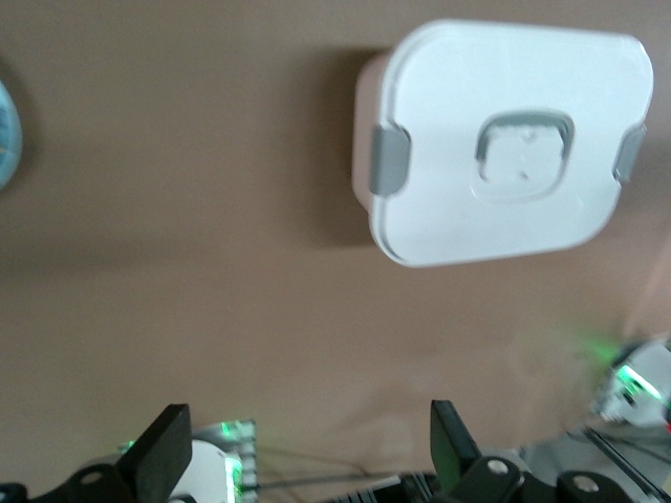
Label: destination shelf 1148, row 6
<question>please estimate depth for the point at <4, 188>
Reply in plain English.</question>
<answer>Maybe 42.0 cm.</answer>
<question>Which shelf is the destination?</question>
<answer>Shelf 1148</answer>
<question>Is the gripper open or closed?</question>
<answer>It's open.</answer>
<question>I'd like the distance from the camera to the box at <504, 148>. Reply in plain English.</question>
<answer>Maybe 41.4 cm.</answer>
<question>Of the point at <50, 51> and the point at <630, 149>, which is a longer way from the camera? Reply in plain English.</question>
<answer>Probably the point at <630, 149>.</answer>
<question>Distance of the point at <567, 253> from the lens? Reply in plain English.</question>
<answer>73.2 cm, roughly.</answer>
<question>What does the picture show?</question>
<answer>A white-lidded container with grey clips sits on a plain brownish surface, with black gripper fingers and green-lit devices along the bottom of the view.</answer>
